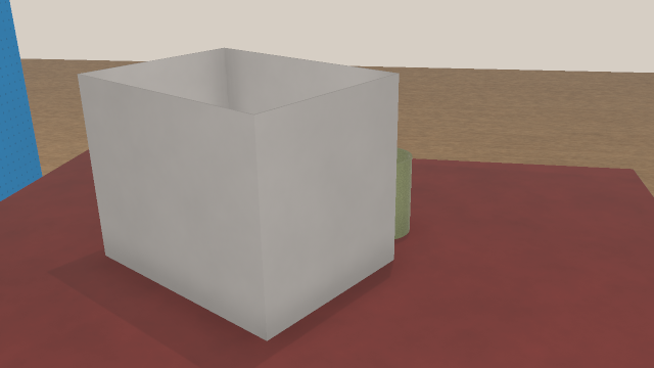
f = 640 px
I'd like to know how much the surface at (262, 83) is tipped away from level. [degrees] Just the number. 90
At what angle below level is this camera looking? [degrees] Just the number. 21
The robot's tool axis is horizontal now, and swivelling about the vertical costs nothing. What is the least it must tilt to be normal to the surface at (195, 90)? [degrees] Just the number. 0
